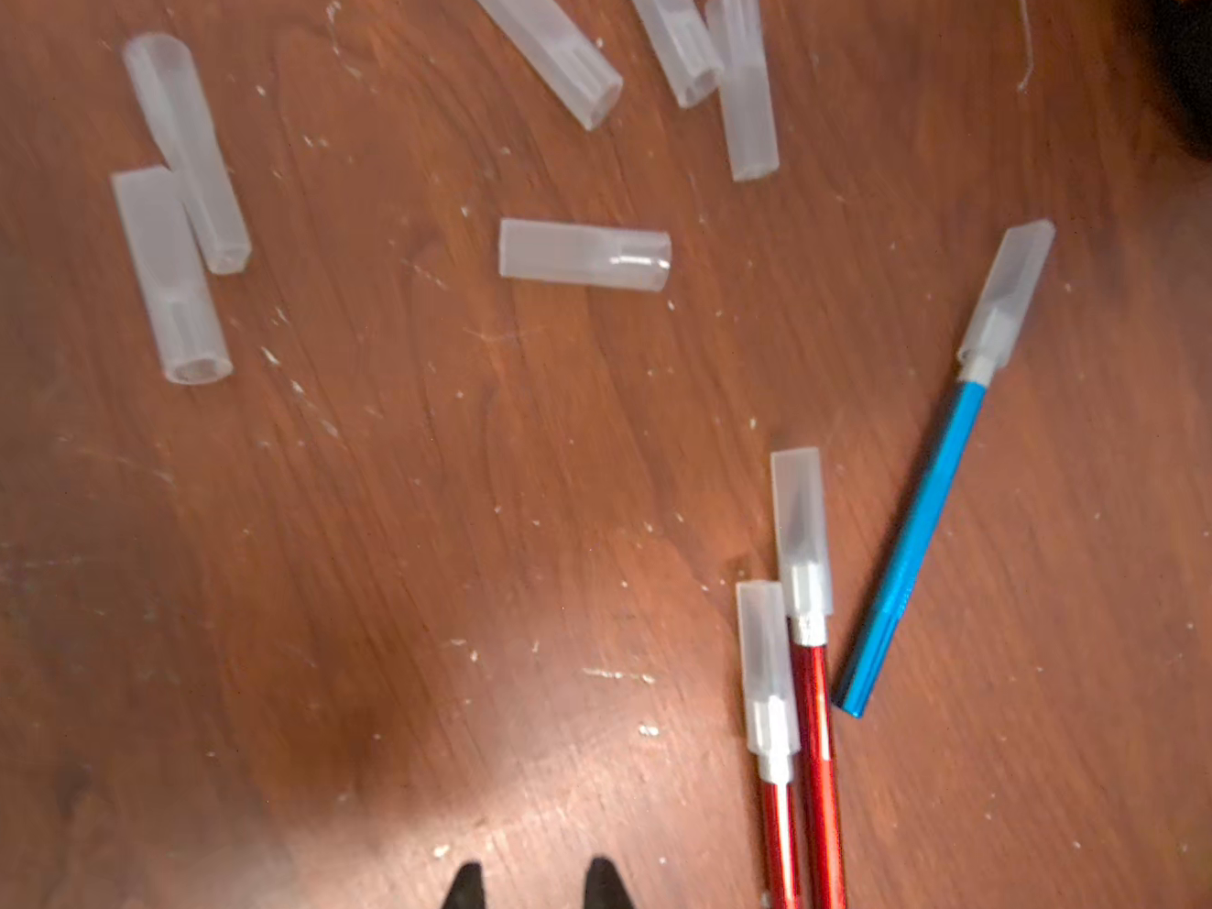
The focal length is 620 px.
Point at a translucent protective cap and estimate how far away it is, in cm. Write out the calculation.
Pixel: (160, 61)
Endpoints: (150, 34), (230, 273)
Size in the image = √((230 - 150)² + (273 - 34)²) = 252 px
Actual size ≈ 5.2 cm
Depth = focal length · actual size / size in the image = 620 · 5.2 / 252 = 12.8 cm
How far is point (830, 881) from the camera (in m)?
0.165
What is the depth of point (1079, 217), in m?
0.200
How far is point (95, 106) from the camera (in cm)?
13.4
